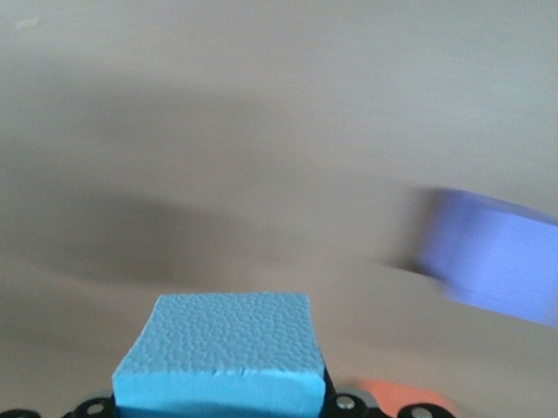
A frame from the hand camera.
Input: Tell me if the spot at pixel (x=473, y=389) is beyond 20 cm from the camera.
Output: yes
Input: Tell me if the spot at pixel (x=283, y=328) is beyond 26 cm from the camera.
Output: no
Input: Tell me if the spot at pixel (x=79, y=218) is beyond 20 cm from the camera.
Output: yes
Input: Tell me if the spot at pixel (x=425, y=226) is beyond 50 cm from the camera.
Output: no
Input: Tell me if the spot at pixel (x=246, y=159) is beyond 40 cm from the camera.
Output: no
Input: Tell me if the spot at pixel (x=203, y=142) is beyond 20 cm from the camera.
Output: yes
